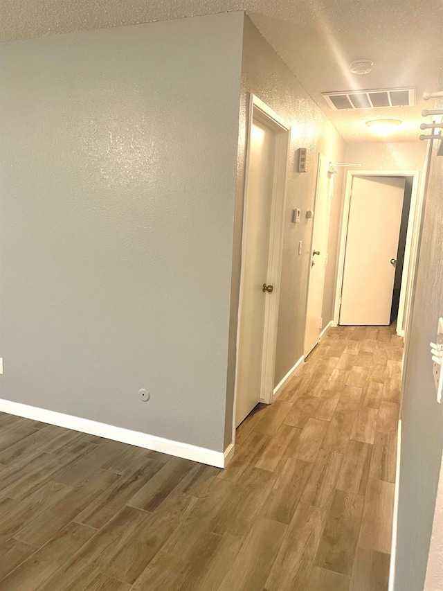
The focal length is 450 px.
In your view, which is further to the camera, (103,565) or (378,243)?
(378,243)

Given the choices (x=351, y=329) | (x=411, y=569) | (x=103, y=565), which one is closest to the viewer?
(x=411, y=569)

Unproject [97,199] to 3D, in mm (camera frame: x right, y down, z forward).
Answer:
(-740, -573, 2664)

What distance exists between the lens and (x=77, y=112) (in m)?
2.64

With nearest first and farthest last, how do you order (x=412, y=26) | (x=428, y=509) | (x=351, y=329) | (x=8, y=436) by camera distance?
1. (x=428, y=509)
2. (x=412, y=26)
3. (x=8, y=436)
4. (x=351, y=329)

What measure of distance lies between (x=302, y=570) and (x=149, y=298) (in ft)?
5.10

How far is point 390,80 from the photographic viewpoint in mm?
3121

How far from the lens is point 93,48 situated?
2.54 meters

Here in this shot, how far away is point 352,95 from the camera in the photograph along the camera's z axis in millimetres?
3541

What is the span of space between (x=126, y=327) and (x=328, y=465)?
1464 mm

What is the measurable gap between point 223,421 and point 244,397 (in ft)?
2.00

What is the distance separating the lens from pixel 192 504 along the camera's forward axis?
7.36 feet

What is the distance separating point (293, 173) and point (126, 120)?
4.56 feet

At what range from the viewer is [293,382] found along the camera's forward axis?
13.0 feet

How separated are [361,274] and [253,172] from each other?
3.80 m

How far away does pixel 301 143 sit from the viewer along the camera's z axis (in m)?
3.56

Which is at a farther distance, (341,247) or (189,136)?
(341,247)

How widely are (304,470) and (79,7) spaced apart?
2.77 m

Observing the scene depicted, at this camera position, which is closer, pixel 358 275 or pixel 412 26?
pixel 412 26

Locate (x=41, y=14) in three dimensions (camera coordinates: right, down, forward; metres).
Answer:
(-0.95, -1.48, 2.37)

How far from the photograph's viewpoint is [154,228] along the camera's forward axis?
2547 mm

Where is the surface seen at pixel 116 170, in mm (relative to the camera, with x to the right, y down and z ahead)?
(-607, -721, 2590)

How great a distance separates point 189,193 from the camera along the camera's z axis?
2.44 meters
